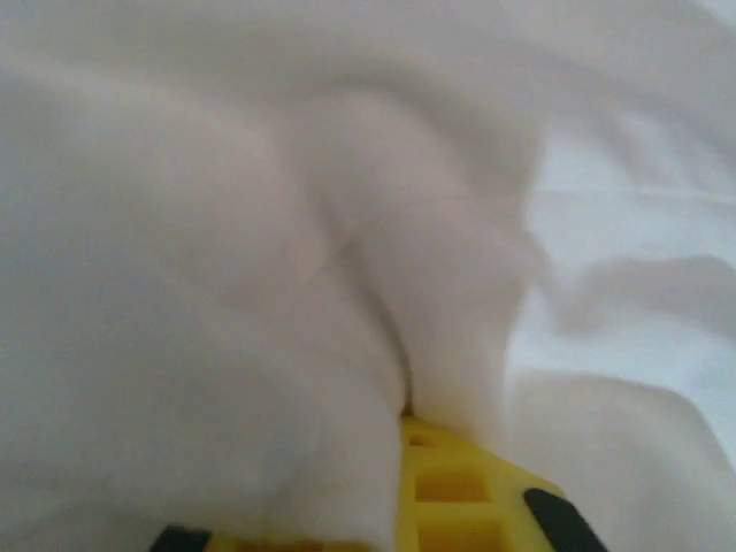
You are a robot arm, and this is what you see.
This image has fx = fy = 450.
The depth of the surface at column 627, row 368 is 110 millimeters.
The surface at column 344, row 216 and the t-shirt at column 231, row 289 are 27 millimeters apart.
Measured from the camera, the t-shirt at column 231, row 289 is 86 millimeters away.
From the lens, the surface at column 344, row 216 is about 93 millimeters away.
The surface at column 401, row 470 sits 70 millimeters from the camera.
Judging by eye, the surface at column 380, row 306 is 95 millimeters from the camera.
The surface at column 297, row 37 has a depth from the camera of 91 millimeters.
As the crow flies, the surface at column 377, row 365 to the surface at column 388, row 398 is 7 millimeters.
